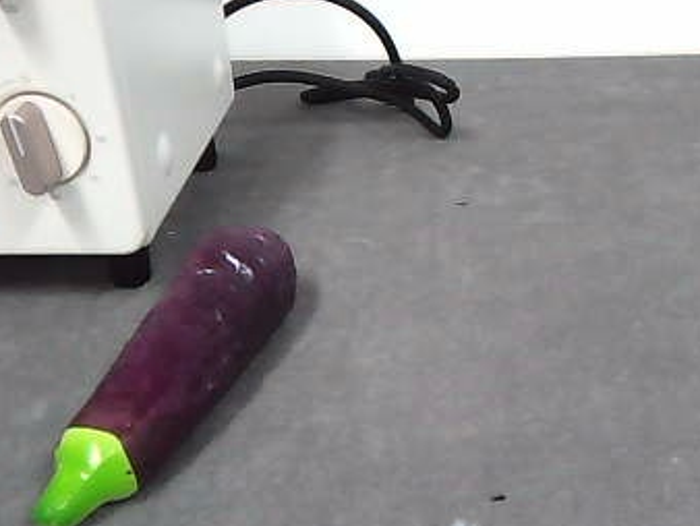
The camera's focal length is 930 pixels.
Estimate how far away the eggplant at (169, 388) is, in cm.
32.2
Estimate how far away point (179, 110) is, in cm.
44.9
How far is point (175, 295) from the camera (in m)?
0.353
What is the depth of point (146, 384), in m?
0.319
